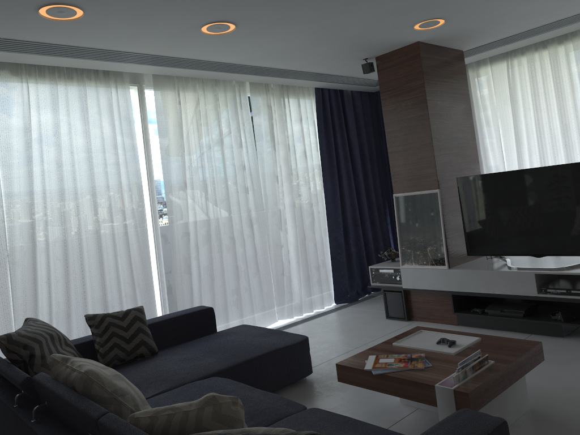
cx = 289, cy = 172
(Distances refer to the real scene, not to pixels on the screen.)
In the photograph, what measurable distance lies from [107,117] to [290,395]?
2695mm

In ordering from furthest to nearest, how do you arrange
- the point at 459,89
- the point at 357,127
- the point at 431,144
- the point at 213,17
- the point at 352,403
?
the point at 357,127
the point at 459,89
the point at 431,144
the point at 213,17
the point at 352,403

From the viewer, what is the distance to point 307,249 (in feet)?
18.3

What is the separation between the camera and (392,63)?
474 centimetres

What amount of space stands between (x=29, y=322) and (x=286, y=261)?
2.81 meters

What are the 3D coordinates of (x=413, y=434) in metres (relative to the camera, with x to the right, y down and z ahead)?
(0.64, 1.35, 2.58)

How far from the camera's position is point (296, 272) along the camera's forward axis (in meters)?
5.44

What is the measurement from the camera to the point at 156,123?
479 centimetres

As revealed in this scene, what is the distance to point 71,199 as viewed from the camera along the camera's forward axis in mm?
4043

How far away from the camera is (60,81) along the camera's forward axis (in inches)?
162

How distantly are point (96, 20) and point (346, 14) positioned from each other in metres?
1.71

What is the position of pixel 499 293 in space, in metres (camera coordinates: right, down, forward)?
(1.69, 0.97, 4.03)

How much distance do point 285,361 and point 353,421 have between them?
1.29 meters

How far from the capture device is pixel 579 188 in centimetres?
374

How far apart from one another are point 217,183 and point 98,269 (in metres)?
1.40

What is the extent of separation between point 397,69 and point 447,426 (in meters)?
3.62

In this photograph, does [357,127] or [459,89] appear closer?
[459,89]

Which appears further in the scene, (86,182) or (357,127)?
(357,127)

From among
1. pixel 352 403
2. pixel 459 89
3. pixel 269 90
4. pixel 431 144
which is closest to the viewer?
pixel 352 403

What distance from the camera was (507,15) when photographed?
409 cm

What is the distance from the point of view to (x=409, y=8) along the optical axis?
12.0ft

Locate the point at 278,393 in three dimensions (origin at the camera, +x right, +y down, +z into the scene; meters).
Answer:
(-0.07, 1.48, 3.34)

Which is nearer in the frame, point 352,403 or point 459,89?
point 352,403
